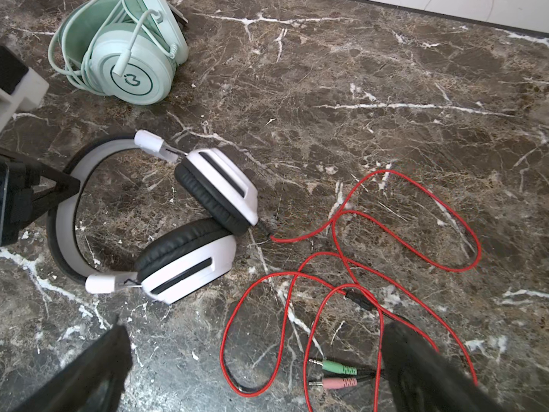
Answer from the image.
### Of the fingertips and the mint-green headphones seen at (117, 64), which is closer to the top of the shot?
The mint-green headphones seen at (117, 64) is nearer the top of the shot than the fingertips.

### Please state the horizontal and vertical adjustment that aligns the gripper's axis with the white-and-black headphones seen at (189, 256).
In the gripper's own frame, pointing the fingers straight at the white-and-black headphones seen at (189, 256) calls for a shift of 0.053 m left and 0.055 m down.

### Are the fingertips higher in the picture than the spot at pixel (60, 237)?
No.

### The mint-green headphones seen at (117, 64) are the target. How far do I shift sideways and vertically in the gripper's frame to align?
To line the gripper up with the mint-green headphones seen at (117, 64) in its own frame, it should move 0.144 m left and 0.072 m up.

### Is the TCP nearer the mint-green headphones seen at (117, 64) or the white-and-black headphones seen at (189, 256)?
Measured against the mint-green headphones seen at (117, 64) and the white-and-black headphones seen at (189, 256), the gripper tips sit closer to the white-and-black headphones.

